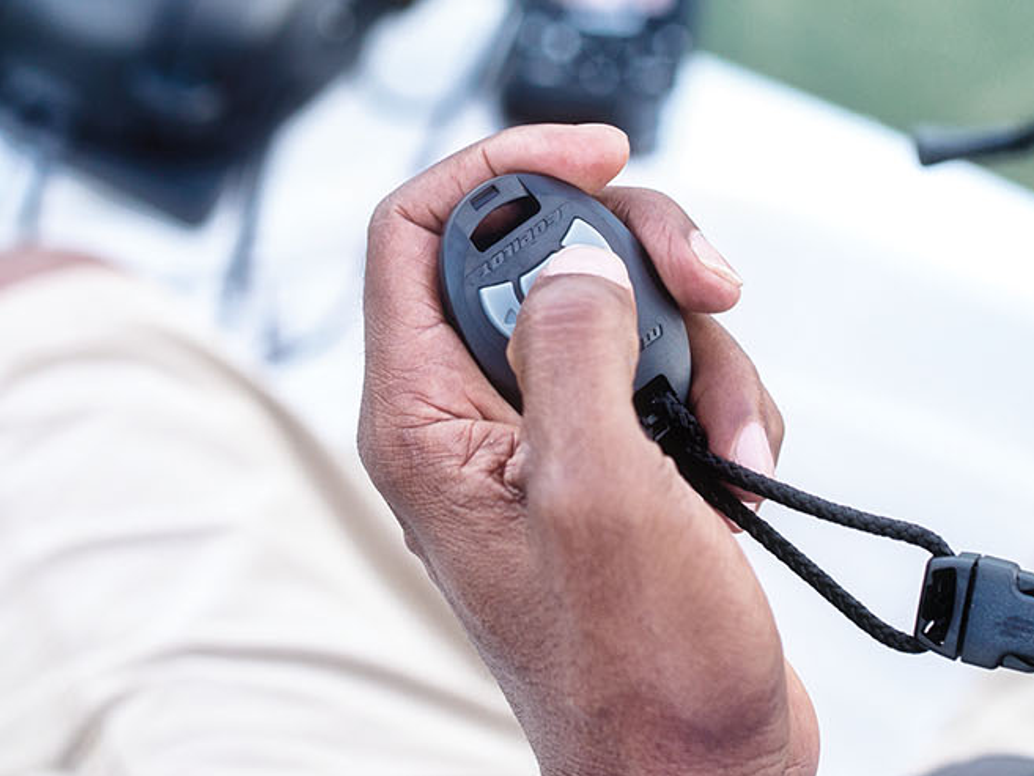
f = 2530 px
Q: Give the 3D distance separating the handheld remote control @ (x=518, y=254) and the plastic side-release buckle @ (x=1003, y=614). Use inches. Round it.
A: approximately 5 inches
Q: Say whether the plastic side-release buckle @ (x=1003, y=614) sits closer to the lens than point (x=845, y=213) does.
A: yep
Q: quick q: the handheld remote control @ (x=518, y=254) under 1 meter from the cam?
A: yep
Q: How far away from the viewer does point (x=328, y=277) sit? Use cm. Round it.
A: approximately 109 centimeters
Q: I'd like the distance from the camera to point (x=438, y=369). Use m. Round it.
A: approximately 0.56 meters
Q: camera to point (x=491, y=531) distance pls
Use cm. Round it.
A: approximately 54 centimeters
